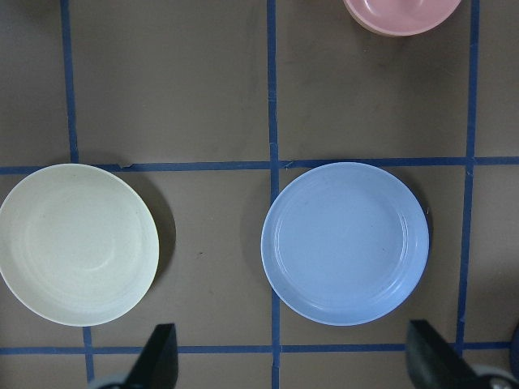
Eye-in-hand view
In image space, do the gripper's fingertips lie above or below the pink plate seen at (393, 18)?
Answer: below
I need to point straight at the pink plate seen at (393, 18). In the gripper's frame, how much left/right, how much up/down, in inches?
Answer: 6in to the right, then 9in up
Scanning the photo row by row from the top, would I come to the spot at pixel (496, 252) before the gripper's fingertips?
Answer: yes
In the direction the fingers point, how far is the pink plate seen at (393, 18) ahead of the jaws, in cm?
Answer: approximately 30cm
